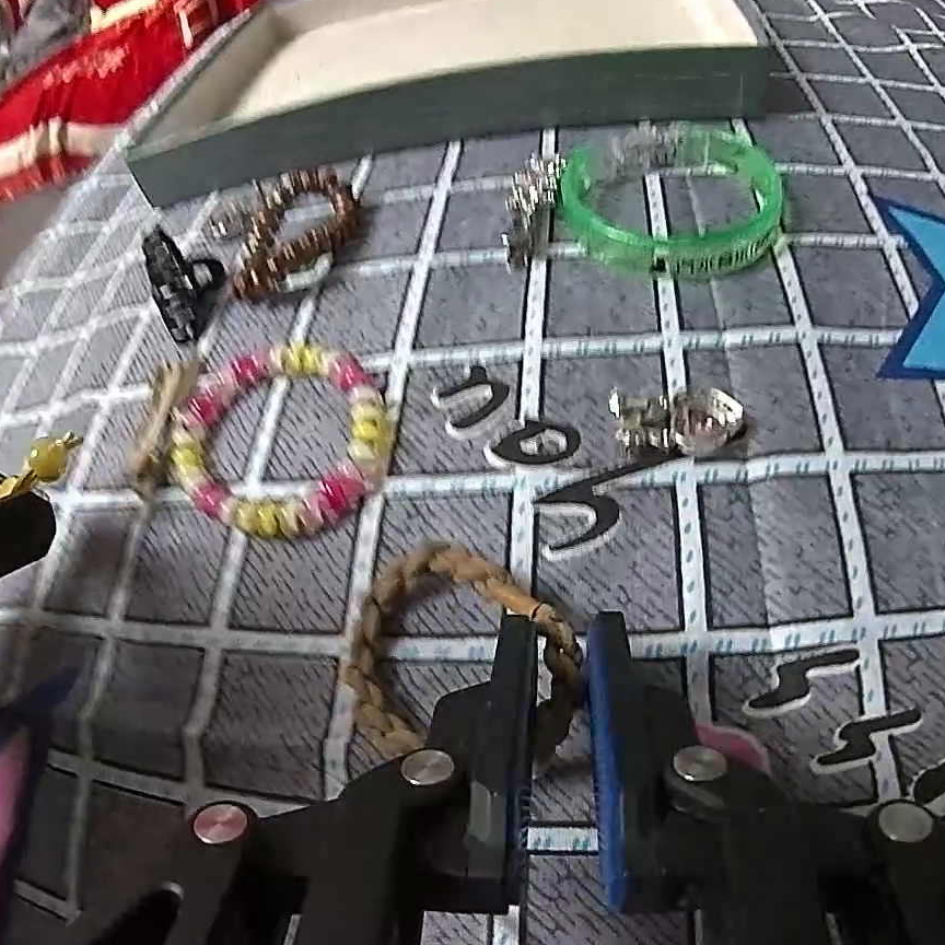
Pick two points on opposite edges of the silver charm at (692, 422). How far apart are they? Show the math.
Actual size ≈ 3.3 cm
Edge pixels: (617, 422), (746, 422)
Apparent size = 746 − 617 = 129 px
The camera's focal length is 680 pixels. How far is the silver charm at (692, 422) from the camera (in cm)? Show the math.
Depth = focal length × actual size / apparent size = 680 × 3.3 / 129 = 17.4 cm
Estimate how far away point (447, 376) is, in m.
0.188
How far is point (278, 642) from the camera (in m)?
0.151
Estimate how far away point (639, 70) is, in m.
0.228
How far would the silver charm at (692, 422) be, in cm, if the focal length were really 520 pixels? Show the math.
Depth = focal length × actual size / apparent size = 520 × 3.3 / 129 = 13.3 cm
